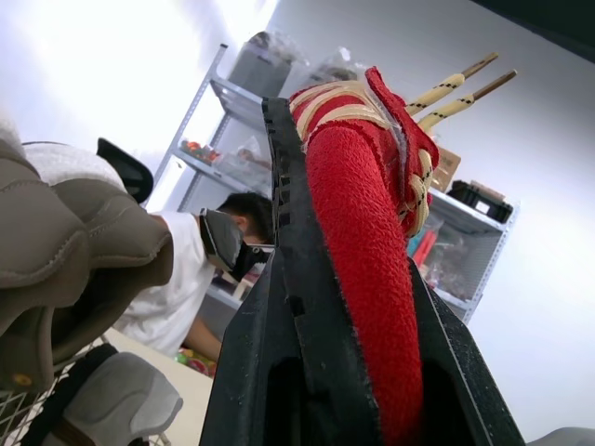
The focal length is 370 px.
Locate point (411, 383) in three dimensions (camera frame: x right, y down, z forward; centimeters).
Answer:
(1.7, 2.4, 5.4)

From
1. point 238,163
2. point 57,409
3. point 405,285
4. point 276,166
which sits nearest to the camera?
point 405,285

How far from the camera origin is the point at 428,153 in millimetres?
96

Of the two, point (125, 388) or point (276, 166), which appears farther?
point (125, 388)

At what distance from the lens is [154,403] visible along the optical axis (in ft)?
0.709

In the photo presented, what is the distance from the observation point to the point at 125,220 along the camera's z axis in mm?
191

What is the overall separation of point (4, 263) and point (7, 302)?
0.027 m

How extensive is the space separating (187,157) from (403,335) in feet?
5.334

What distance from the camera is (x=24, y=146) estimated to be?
20.1cm

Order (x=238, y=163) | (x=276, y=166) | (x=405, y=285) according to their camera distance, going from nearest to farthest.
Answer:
1. (x=405, y=285)
2. (x=276, y=166)
3. (x=238, y=163)

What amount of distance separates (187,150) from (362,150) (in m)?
1.621

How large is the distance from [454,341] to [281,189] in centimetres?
4.7

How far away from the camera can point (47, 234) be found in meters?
0.114

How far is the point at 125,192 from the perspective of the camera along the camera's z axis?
213mm

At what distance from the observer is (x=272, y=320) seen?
0.200ft

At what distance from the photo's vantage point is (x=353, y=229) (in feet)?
0.201

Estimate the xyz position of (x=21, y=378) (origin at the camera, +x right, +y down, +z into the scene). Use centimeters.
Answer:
(-12.9, 7.3, 16.8)

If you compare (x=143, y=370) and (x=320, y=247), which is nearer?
(x=320, y=247)

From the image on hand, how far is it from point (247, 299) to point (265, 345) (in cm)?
1.2

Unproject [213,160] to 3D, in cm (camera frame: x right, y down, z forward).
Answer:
(-36.8, -26.7, 156.5)

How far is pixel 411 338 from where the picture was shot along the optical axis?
0.056m

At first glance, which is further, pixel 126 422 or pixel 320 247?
pixel 126 422
